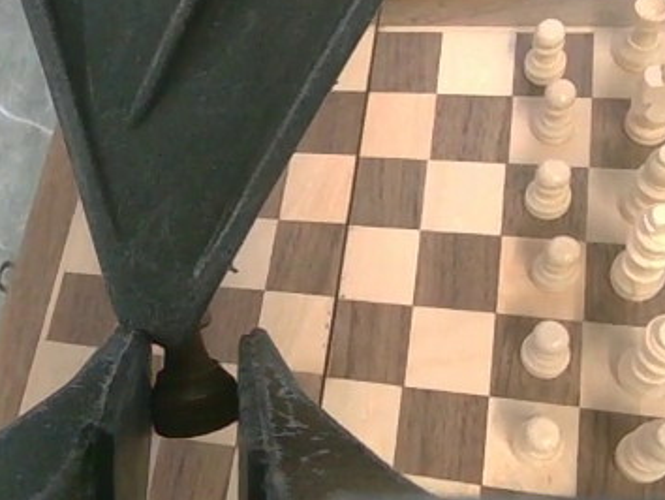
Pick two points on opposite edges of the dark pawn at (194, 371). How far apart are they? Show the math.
Physical span ≈ 1.8 cm
Edges: (194, 335), (194, 437)
Span in the image = 437 - 335 = 102 px
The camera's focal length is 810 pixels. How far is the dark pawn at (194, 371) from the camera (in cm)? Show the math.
Depth = focal length × physical span / span in the image = 810 × 1.8 / 102 = 14.3 cm
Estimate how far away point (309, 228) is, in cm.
32.7
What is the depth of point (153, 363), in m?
0.132
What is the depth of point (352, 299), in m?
0.311
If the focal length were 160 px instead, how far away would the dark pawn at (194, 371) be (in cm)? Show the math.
Depth = focal length × physical span / span in the image = 160 × 1.8 / 102 = 2.8 cm
